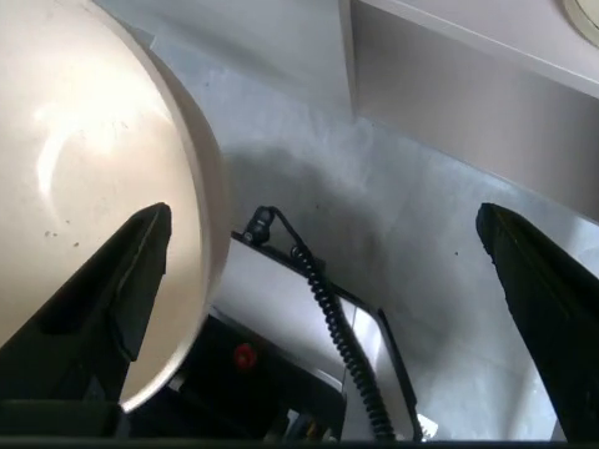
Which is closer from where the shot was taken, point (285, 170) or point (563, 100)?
point (563, 100)

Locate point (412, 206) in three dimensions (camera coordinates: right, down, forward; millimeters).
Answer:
(196, -32, 714)

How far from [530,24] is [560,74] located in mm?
44

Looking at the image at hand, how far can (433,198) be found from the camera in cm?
70.7

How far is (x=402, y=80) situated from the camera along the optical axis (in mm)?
608

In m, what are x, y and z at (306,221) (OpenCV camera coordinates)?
(0.012, -0.006, 0.749)

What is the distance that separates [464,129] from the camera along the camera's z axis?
1.942 ft

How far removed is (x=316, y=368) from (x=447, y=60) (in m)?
0.468

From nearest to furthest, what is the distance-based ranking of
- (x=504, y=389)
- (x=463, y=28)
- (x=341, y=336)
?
(x=463, y=28) < (x=341, y=336) < (x=504, y=389)

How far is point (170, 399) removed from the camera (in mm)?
522

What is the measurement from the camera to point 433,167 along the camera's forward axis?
0.711 m

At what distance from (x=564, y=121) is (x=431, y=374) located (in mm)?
449

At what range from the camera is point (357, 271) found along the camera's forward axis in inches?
28.89

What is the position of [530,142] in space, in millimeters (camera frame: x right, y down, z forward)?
(325, -115, 575)

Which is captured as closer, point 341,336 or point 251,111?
point 341,336

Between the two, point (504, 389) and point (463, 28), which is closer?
point (463, 28)

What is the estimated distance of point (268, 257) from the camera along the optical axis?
20.04 inches

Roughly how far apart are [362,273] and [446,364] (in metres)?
0.209

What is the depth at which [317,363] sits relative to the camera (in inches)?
19.74

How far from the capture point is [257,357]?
0.520 m

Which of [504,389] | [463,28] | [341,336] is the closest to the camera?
[463,28]

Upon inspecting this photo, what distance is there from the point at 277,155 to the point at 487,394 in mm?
553

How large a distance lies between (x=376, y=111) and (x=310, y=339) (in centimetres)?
34.7
